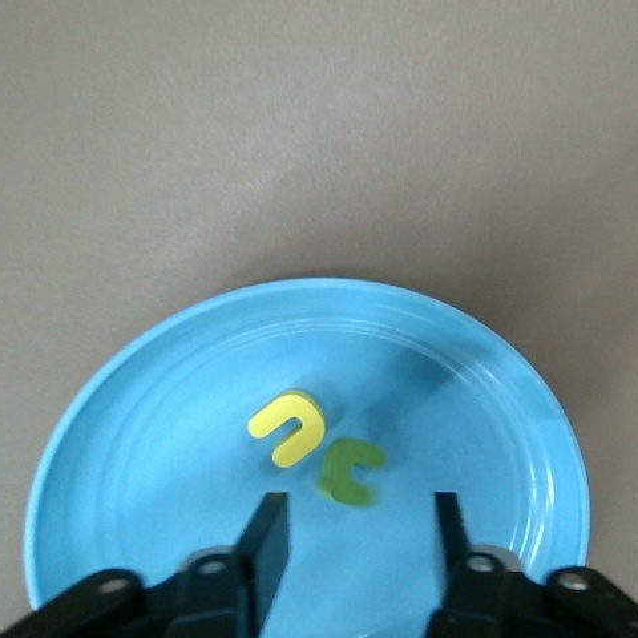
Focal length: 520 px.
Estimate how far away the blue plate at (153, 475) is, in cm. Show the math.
Physical span ≈ 18.4 cm
Edges: (43, 458), (580, 458)
Span in pixels = 580 - 43 = 537 px
Depth = focal length · physical span / span in pixels = 520 · 18.4 / 537 = 17.8 cm
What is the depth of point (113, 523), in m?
0.18
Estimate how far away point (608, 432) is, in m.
0.22
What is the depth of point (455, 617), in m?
0.09
